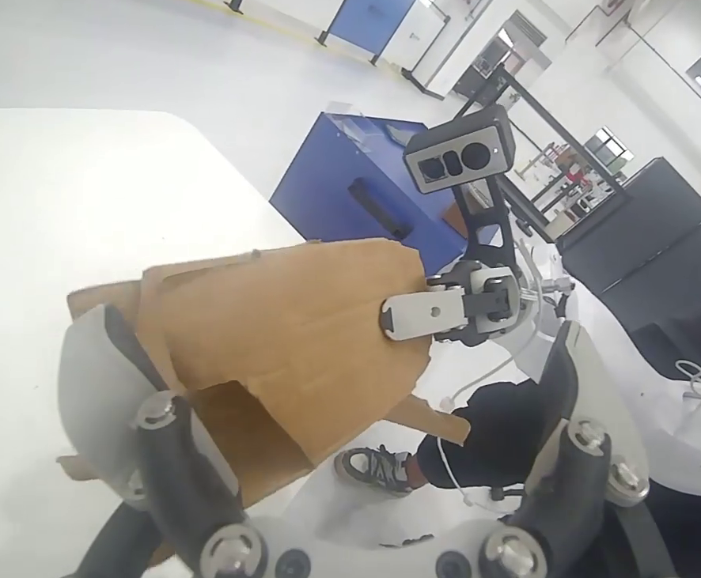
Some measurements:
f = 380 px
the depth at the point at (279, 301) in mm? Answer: Close to 136 mm.
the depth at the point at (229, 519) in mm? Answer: Close to 66 mm.
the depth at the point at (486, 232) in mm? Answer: Close to 291 mm.
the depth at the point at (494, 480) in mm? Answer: Close to 780 mm.
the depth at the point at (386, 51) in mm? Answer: Close to 5033 mm.
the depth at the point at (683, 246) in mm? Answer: Close to 3284 mm.
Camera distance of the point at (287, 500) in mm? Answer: Somewhere near 374 mm.
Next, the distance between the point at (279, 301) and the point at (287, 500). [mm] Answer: It comes to 320 mm.
